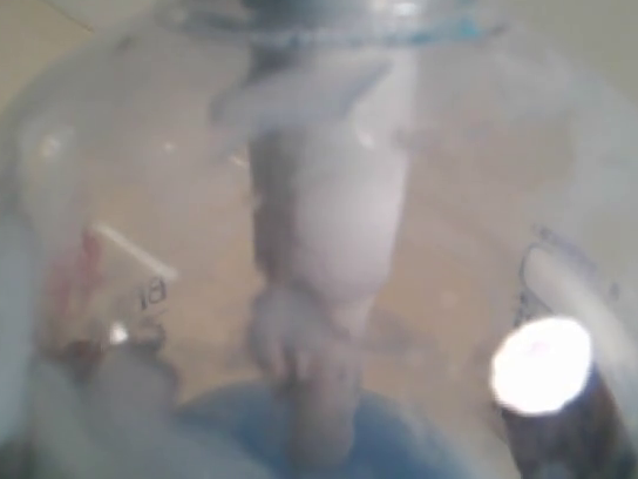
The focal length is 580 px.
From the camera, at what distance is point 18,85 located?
0.415 meters

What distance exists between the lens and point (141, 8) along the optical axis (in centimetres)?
46.6

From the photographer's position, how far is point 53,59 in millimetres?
459

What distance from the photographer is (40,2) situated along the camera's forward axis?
52.7 centimetres

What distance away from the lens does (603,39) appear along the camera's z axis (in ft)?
1.010

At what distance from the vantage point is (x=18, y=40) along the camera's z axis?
465 mm

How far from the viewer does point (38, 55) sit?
45.7cm
